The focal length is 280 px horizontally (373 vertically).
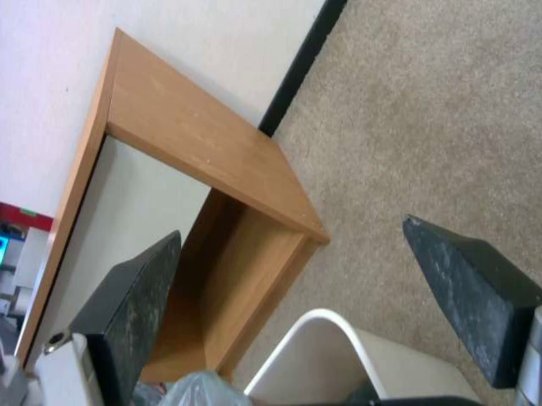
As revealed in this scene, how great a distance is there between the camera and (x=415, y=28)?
0.568m

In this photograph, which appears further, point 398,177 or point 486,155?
point 398,177

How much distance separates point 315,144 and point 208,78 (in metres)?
0.297

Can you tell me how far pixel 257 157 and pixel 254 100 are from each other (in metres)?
0.210

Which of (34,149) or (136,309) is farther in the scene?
(34,149)

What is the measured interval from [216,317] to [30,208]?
1.647 feet

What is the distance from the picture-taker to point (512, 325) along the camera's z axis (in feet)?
0.235

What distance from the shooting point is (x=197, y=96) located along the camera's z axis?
605 mm

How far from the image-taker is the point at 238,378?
2.279ft

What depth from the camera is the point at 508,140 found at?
40.0 centimetres

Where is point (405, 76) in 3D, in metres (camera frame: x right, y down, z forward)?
(0.271, -0.196, 0.558)

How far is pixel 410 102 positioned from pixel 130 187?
506 mm

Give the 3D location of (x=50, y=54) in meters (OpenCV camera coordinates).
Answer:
(-0.449, -0.230, 0.556)

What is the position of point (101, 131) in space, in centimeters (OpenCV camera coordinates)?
(-19.5, -6.4, 31.5)

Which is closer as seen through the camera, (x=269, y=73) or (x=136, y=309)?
(x=136, y=309)

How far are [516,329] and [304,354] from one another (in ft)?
0.720

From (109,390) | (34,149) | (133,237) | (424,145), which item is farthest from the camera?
(34,149)

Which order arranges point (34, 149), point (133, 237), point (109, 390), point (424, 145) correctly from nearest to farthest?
point (109, 390)
point (133, 237)
point (424, 145)
point (34, 149)

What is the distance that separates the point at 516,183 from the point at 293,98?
546 mm

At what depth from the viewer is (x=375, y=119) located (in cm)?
58.3

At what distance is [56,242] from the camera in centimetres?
34.8

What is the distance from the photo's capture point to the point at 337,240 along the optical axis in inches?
22.73

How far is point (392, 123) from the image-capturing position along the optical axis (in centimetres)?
55.1
